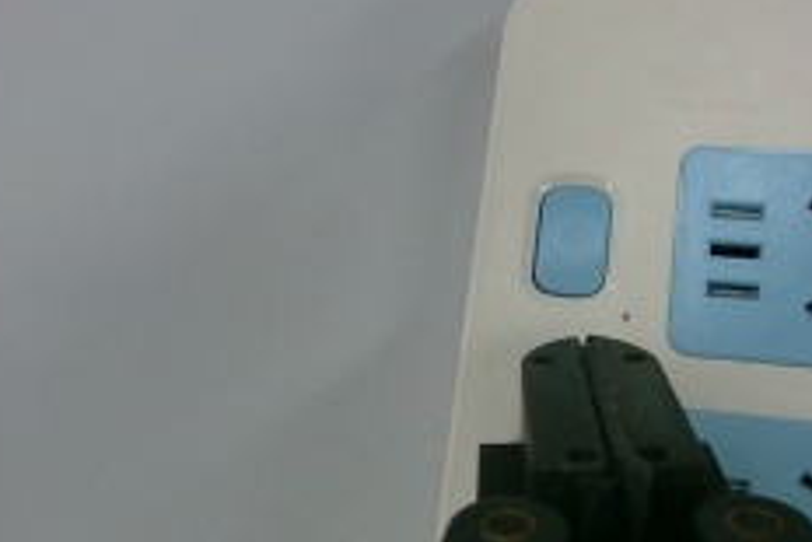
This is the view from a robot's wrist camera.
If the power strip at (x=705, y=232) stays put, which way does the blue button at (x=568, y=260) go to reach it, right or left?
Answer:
right
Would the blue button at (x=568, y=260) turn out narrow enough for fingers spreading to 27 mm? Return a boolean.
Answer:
true
